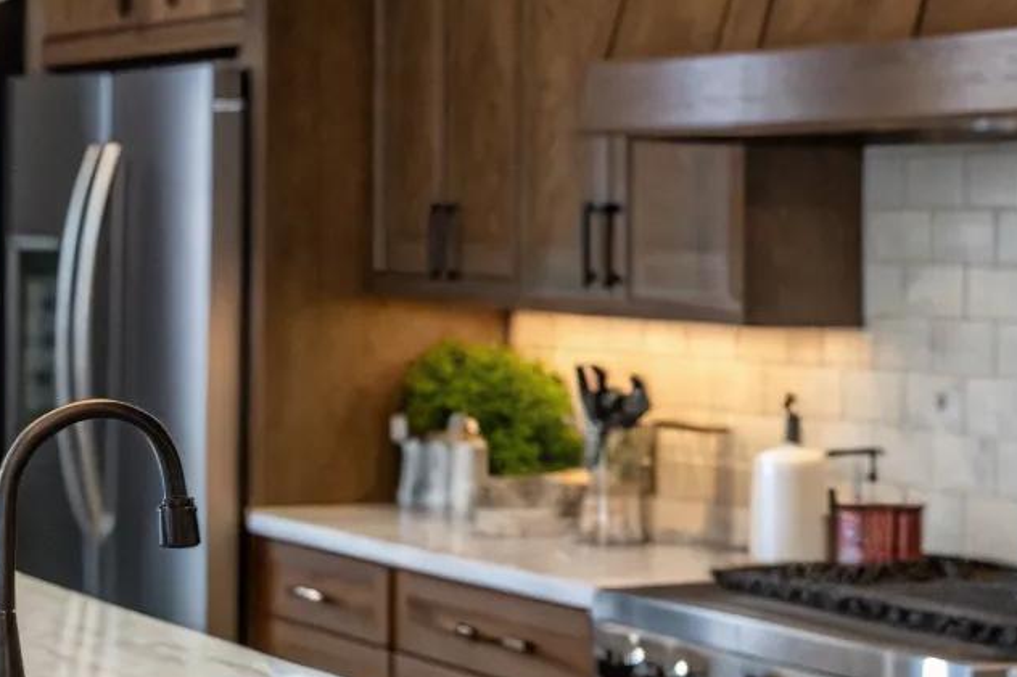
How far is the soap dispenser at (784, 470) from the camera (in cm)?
476.2
